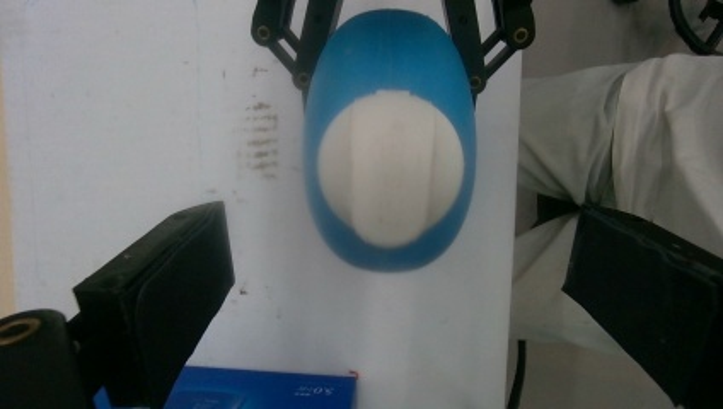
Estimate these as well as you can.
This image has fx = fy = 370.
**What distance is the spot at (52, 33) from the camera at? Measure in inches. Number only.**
14.1

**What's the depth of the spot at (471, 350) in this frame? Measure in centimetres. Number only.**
35.1

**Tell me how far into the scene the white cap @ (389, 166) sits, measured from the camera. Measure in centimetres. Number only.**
7.2

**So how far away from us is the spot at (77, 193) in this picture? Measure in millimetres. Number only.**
369

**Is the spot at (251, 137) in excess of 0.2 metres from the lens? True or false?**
true

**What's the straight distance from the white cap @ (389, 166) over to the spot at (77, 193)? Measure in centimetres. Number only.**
41.6

